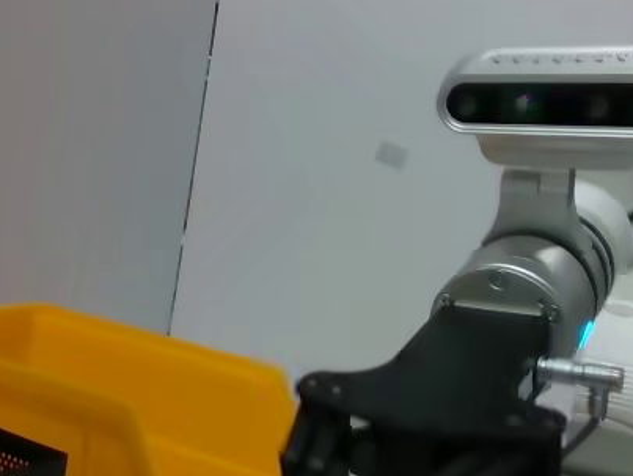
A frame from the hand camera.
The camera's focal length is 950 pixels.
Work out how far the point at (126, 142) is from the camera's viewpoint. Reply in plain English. Approximately 845 mm.
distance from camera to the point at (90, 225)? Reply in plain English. About 813 mm.
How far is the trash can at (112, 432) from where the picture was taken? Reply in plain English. It's about 421 mm away.
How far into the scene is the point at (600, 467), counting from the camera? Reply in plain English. 2569 mm.
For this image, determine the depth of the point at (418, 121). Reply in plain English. Approximately 919 mm.
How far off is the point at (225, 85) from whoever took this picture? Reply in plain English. About 966 mm from the camera.
